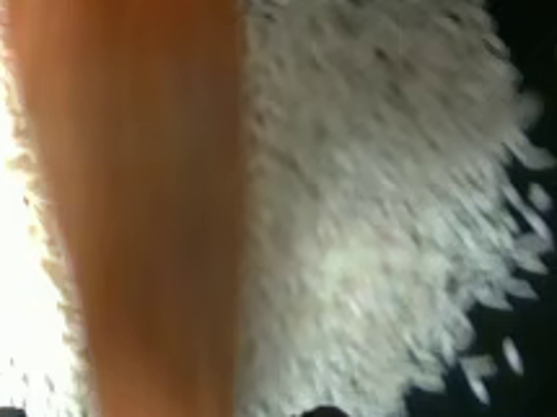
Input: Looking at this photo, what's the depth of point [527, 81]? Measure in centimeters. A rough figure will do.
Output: 15 cm.
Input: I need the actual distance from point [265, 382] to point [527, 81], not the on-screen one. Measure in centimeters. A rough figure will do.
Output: 8 cm.
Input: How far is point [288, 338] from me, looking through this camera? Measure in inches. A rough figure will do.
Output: 7 in.
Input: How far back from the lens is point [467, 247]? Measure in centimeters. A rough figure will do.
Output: 17 cm.
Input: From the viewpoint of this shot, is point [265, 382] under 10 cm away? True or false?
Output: False.
